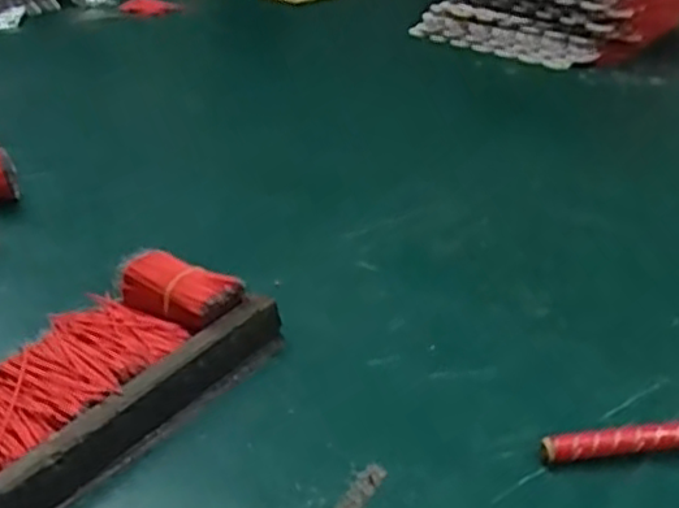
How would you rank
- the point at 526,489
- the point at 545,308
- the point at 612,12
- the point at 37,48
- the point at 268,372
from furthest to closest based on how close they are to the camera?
1. the point at 37,48
2. the point at 612,12
3. the point at 545,308
4. the point at 268,372
5. the point at 526,489

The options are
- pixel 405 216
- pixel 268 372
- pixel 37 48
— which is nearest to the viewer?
pixel 268 372

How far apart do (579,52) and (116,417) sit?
2.308ft

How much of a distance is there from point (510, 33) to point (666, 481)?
0.658 metres

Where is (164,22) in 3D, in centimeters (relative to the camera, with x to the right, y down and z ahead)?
(-23.4, -31.0, 102.7)

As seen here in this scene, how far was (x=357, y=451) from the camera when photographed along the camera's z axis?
0.369 m

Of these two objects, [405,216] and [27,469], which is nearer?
[27,469]

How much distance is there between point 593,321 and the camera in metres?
0.469

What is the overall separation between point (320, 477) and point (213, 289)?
12.1 centimetres

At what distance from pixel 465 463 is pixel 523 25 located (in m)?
0.664

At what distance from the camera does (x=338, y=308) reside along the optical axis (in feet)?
1.546

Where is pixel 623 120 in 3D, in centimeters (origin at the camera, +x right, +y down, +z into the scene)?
(26.1, -12.4, 73.9)

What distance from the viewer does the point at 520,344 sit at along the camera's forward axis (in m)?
0.443

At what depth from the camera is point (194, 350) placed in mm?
398

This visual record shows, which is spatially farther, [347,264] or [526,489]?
[347,264]

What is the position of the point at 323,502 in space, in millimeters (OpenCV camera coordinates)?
(-7, 107, 346)

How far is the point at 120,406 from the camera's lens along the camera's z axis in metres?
0.363

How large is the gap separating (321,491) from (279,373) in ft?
0.269

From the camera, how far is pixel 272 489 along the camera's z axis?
1.147 feet

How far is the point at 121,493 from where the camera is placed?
1.151 ft

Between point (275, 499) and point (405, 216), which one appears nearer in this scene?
point (275, 499)

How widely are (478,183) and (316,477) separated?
0.320 m

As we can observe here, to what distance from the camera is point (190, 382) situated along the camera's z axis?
1.284ft
